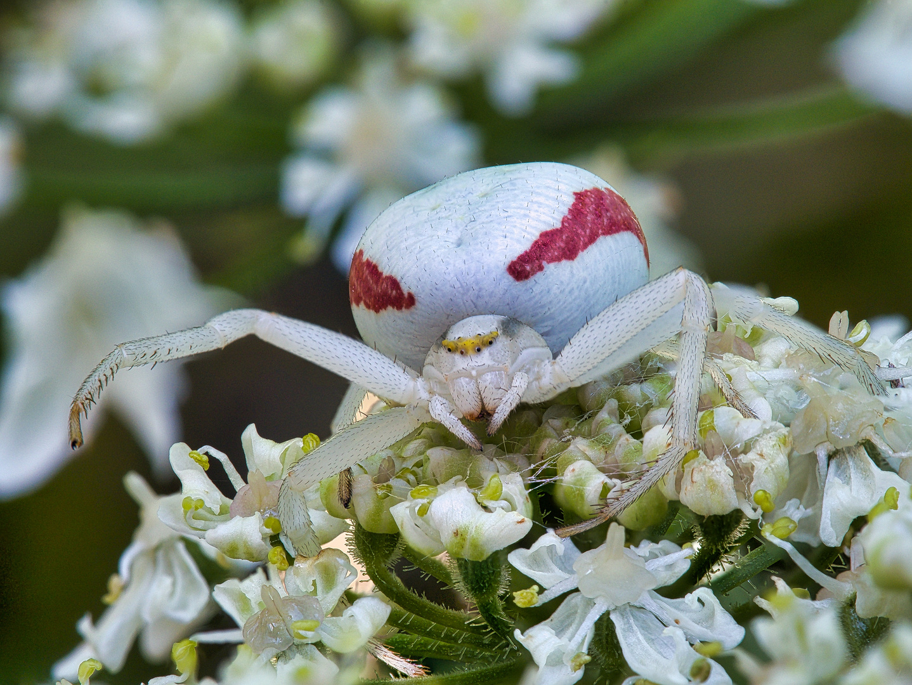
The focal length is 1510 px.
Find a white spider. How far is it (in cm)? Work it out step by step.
Location: (491, 323)
Edges: (83, 387), (907, 374)
Size in the image = √((907 − 83)² + (387 − 374)²) = 824 px
True size ≈ 1.9 cm
Distance = focal length × true size ÷ size in the image = 1510 × 1.9 ÷ 824 = 3.5 cm
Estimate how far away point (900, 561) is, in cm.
2.7
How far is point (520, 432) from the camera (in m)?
0.035
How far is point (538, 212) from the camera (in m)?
0.035
